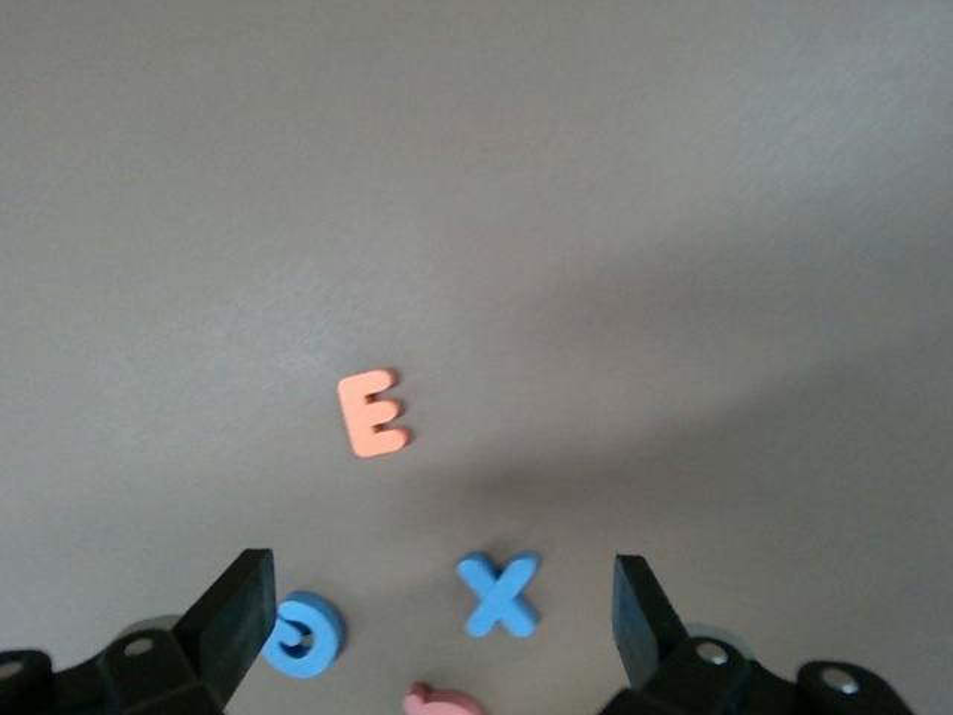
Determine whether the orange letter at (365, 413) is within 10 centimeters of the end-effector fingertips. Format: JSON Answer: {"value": true}
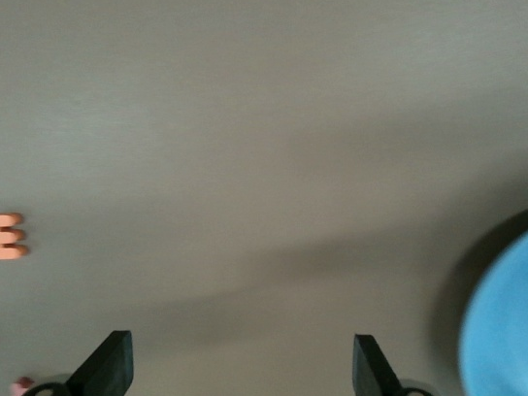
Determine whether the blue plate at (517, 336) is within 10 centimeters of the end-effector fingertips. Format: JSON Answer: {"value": false}
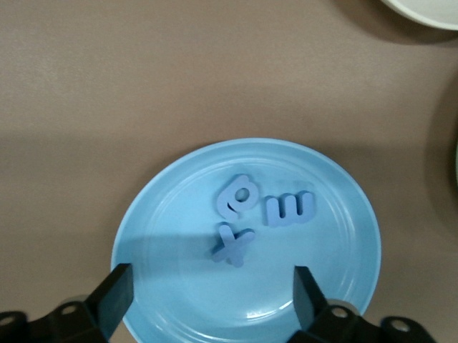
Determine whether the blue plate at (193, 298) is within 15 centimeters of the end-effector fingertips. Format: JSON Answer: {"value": true}
